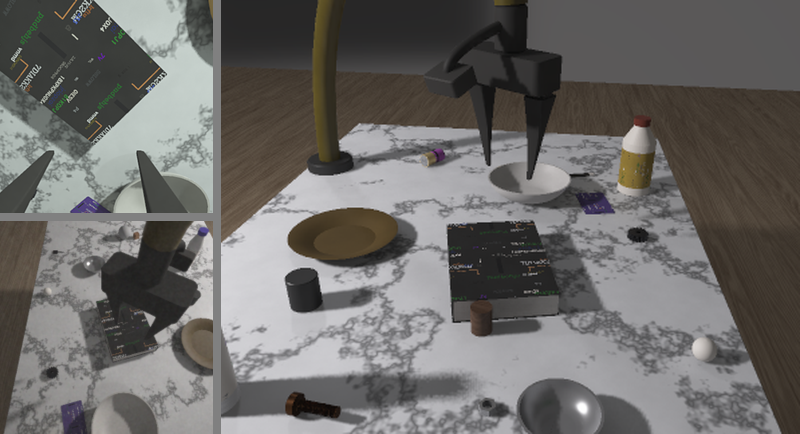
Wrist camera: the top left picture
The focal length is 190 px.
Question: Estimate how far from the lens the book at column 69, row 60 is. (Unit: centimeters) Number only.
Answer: 22.4

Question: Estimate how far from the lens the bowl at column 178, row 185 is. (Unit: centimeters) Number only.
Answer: 31.9

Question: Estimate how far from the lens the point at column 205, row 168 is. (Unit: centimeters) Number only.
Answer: 31.2

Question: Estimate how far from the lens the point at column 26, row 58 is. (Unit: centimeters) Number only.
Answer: 22.5

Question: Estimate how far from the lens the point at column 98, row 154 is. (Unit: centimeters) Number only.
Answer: 30.8

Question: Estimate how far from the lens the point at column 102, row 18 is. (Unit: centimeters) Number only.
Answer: 20.7

